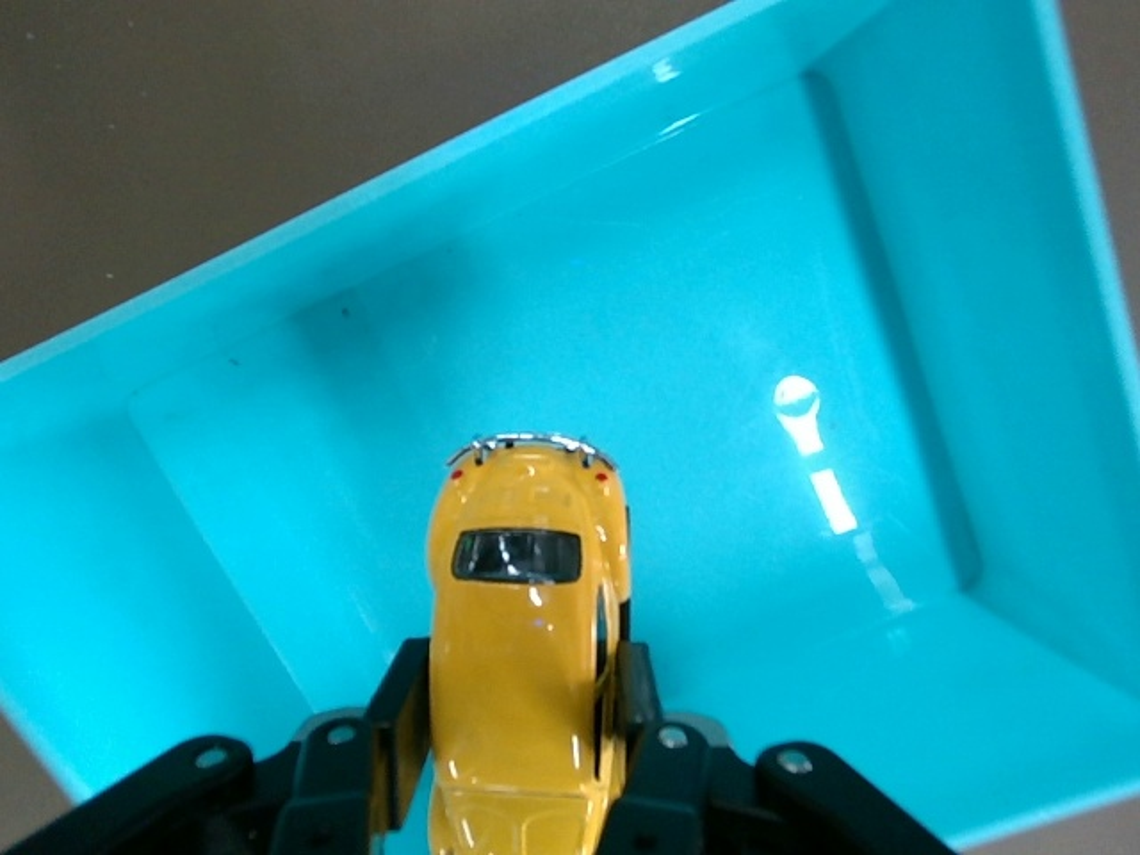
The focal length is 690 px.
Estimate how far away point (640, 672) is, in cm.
14.1
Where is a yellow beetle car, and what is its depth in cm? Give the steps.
Position in the image: (522, 661)
Opposite edges: (430, 644), (618, 644)
Apparent size = 618 - 430 = 188 px
True size: about 4.0 cm
Depth = focal length * true size / apparent size = 690 * 4.0 / 188 = 14.7 cm
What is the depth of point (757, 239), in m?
0.256
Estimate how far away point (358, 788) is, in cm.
10.1
